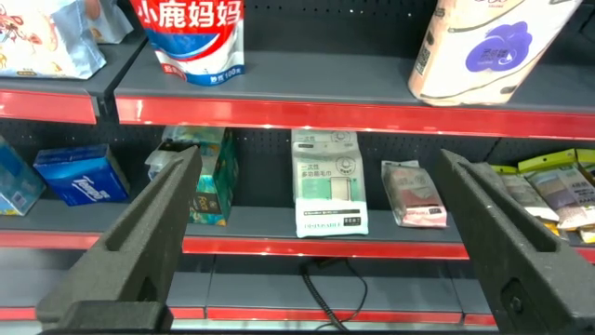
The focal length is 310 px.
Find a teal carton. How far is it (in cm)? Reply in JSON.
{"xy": [21, 184], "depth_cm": 70.6}
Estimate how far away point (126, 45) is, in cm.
50.2
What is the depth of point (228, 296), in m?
0.941
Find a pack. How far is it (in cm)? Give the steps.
Pixel: (192, 28)
Endpoints: (151, 42), (243, 42)
Size in pixels = 243 - 151 = 92 px
Real size ≈ 12.5 cm
Depth = focal length * real size / size in pixels = 310 * 12.5 / 92 = 42.1 cm
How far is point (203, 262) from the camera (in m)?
1.003
